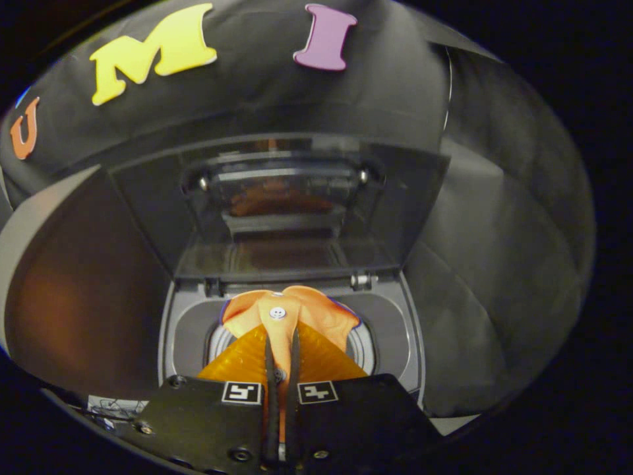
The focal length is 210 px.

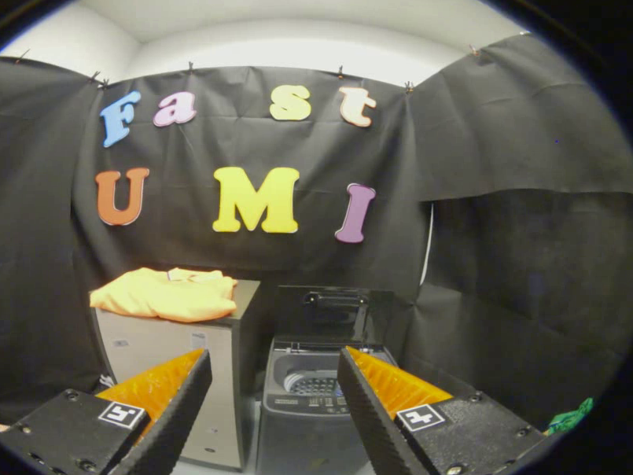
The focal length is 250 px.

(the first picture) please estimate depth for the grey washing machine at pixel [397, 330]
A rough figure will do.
About 10 in

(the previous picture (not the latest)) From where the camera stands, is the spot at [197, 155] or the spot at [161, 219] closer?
The spot at [197, 155]

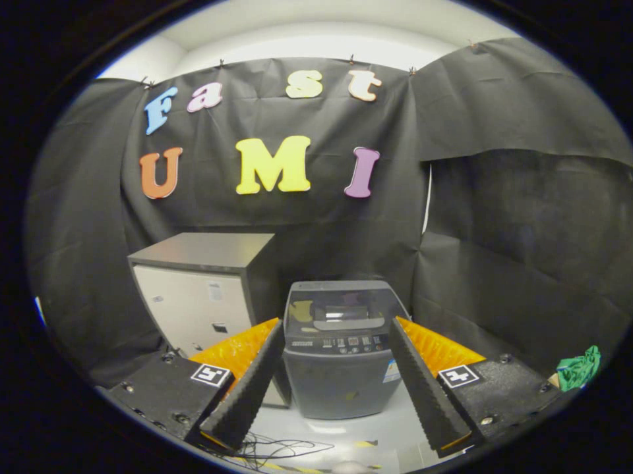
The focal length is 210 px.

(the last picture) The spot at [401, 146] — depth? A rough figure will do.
About 22 in

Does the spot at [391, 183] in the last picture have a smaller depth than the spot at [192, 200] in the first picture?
No

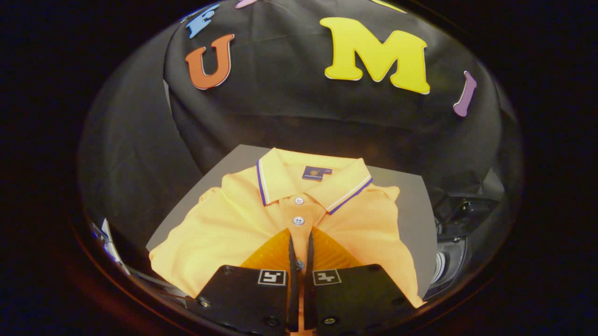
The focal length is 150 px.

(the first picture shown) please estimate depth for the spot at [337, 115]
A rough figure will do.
About 20 in

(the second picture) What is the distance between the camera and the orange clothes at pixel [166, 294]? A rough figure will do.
About 18 in

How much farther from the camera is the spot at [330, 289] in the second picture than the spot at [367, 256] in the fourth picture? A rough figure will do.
25 in

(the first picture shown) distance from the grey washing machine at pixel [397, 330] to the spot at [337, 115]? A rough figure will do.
About 23 in

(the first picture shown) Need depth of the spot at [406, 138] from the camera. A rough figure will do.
About 20 in

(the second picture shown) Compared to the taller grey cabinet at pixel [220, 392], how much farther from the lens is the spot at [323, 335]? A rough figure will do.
About 10 in

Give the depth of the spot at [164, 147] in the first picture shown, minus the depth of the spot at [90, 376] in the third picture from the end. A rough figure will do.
-13 in

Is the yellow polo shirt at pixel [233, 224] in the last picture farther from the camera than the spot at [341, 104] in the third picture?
No

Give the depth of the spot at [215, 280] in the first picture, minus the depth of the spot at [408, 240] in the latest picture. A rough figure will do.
5 in

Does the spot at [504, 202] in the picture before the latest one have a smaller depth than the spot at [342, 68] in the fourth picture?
No

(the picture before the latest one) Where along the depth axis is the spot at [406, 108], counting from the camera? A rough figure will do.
About 20 in

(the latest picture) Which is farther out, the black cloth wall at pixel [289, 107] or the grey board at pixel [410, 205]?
The black cloth wall

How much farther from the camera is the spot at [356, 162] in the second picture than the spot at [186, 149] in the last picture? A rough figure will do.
16 in

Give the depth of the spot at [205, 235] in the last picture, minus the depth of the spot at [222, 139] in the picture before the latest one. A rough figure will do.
-15 in

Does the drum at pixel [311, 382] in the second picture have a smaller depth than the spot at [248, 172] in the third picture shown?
No

